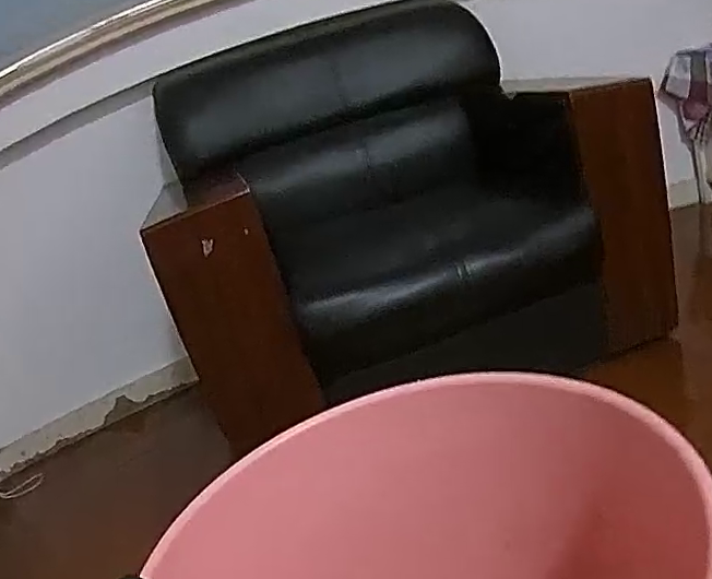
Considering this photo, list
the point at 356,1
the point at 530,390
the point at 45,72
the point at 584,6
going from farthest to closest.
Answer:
the point at 584,6
the point at 356,1
the point at 45,72
the point at 530,390

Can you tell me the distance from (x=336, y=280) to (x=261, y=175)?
45.8 centimetres

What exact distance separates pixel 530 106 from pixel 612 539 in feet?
3.54

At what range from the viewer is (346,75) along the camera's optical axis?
1520mm

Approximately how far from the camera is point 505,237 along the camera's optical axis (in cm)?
112.5

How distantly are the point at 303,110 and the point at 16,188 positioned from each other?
2.508 feet

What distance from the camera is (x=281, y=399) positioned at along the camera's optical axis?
1.10 metres

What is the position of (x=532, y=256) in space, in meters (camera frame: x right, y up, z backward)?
(0.293, 0.062, -1.112)

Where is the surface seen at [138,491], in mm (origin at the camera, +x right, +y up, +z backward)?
(-498, -420, -1402)

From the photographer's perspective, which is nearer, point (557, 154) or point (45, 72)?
point (557, 154)

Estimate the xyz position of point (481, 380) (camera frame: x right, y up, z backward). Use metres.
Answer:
(0.056, -0.041, -0.298)

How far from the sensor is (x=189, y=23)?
1.55 m

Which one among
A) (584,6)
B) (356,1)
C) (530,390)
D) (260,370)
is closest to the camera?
(530,390)

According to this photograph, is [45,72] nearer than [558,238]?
No

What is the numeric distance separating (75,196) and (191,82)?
1.371 feet

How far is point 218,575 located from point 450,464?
121mm

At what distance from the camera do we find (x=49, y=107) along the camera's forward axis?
1.53m

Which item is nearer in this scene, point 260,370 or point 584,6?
point 260,370

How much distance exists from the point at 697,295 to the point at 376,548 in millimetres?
1375

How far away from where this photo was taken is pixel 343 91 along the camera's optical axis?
59.61 inches

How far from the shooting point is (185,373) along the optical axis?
1828mm

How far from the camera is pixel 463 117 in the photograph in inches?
59.89

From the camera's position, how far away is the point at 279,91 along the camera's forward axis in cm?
150.2
